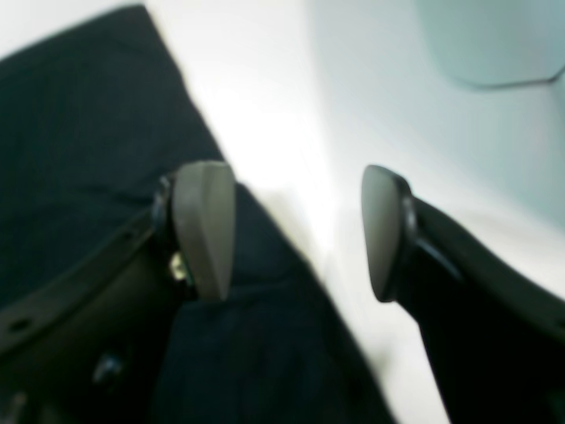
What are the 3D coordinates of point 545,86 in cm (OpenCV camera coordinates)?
(15.0, -7.2, 17.6)

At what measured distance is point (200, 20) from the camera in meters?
0.215

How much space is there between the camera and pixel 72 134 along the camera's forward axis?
0.196 meters

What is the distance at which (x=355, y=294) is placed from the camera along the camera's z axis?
0.152 m

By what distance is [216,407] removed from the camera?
0.467 feet

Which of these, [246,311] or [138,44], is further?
[138,44]

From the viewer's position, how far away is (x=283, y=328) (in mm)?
150

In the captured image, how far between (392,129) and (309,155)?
1.92 inches

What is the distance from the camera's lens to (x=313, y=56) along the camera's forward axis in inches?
7.83

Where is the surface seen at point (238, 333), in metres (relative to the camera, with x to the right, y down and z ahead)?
(-0.021, 0.056, 0.151)

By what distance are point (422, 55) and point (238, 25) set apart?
118 mm

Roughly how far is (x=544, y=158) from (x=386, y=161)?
0.084 metres

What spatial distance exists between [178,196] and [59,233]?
13.3cm

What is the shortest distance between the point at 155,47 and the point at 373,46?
0.139 meters

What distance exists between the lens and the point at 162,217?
0.083 metres

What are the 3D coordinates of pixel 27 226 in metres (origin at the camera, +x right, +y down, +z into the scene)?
(-0.138, 0.008, 0.179)

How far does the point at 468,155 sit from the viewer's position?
169 millimetres

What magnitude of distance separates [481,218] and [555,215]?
37 millimetres

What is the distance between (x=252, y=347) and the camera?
14.9 cm
